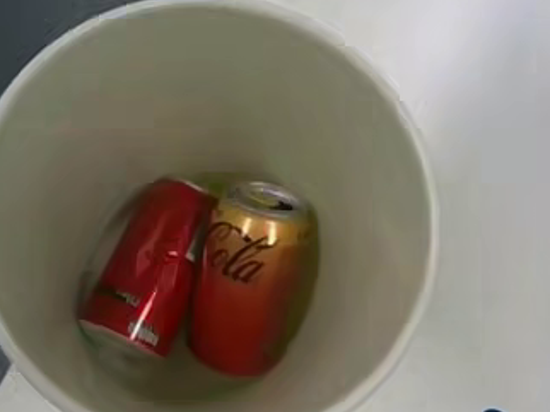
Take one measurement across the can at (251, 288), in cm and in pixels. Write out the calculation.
Physical size ~ 12.4 cm
Endpoints: (230, 374), (277, 187)
Size in pixels = sqrt((277 - 230)**2 + (374 - 187)**2) = 193 px
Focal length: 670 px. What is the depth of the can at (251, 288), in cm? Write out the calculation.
Distance = focal length * physical size / size in pixels = 670 * 12.4 / 193 = 43.0 cm
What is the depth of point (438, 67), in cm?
59.3
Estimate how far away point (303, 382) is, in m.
0.354
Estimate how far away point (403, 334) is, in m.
0.287
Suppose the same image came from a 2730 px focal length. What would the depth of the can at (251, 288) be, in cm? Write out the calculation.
Distance = focal length * physical size / size in pixels = 2730 * 12.4 / 193 = 175.4 cm
